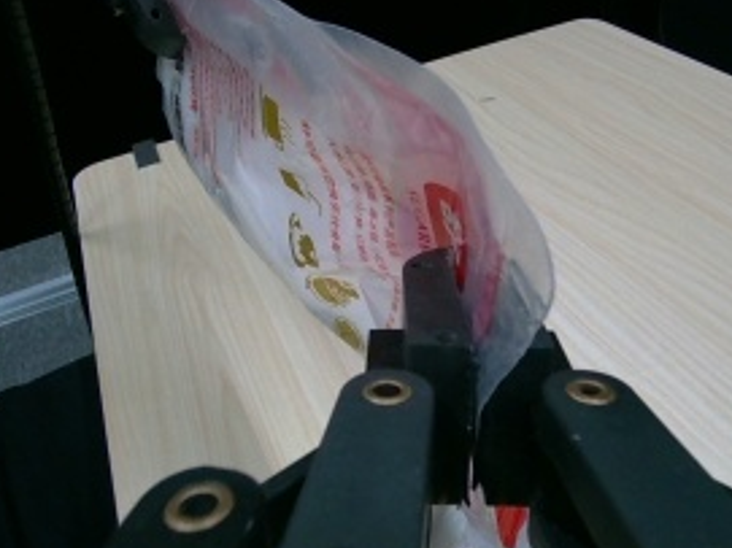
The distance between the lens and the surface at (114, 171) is fifty-four centimetres.
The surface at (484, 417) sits eight centimetres from the camera.
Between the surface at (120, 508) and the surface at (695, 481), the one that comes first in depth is the surface at (695, 481).
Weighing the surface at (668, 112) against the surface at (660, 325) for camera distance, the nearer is the surface at (660, 325).
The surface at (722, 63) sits one hundred thirty-eight centimetres from the camera.
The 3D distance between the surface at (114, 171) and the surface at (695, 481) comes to fifty-six centimetres.
